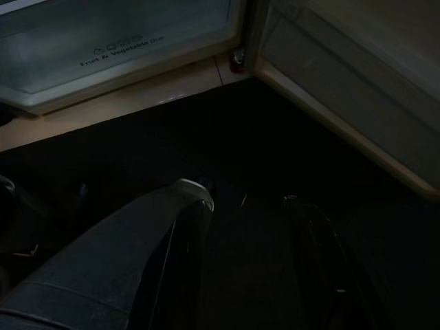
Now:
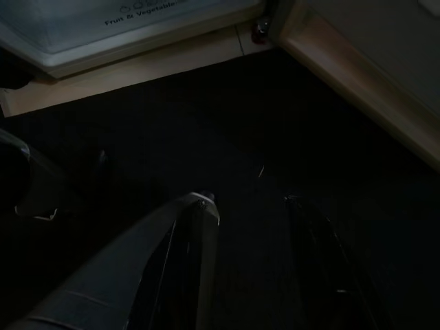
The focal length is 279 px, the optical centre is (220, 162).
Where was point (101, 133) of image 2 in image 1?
[84, 167]
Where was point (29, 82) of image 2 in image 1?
[13, 119]
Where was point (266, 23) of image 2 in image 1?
[242, 54]
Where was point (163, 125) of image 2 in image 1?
[145, 157]
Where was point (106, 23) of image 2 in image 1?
[82, 64]
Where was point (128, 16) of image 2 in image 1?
[103, 57]
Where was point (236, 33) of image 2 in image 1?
[214, 64]
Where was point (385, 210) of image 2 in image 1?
[369, 237]
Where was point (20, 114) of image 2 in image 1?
[4, 151]
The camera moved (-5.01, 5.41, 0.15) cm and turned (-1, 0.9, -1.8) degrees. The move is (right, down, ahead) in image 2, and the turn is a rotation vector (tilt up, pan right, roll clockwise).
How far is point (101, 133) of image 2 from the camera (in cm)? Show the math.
Same point in image 1: (84, 167)
Lens distortion: small
With the camera's turn undone = (84, 167) rotated by (1, -0.9, 1.8) degrees = (79, 158)
Disparity in y = 158 - 133 = 25 px
Pixels from centre = 158 - 162 = -4 px
Depth = (focal length * move down - pixels from centre * move ahead) / disparity = (279 * 5.41 - (-4) * 0.15) / 25 = (1509.39 - (-0.6)) / 25 = 1509.99 / 25 = 60.4 cm
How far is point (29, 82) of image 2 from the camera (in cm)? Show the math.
Same point in image 1: (13, 119)
Lens distortion: small
With the camera's turn undone = (13, 119) rotated by (1, -0.9, 1.8) degrees = (7, 107)
Disparity in y = 107 - 82 = 25 px
Pixels from centre = 107 - 162 = -55 px
Depth = (focal length * move down - pixels from centre * move ahead) / disparity = (279 * 5.41 - (-55) * 0.15) / 25 = (1509.39 - (-8.25)) / 25 = 1517.64 / 25 = 60.7 cm
